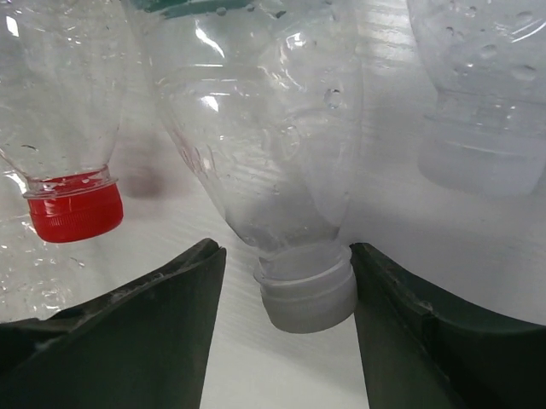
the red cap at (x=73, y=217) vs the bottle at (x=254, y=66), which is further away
The red cap
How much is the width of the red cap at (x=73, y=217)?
~1.8 cm
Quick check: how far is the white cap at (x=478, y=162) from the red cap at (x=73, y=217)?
~13.9 cm
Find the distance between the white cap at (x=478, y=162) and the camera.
~9.6 cm
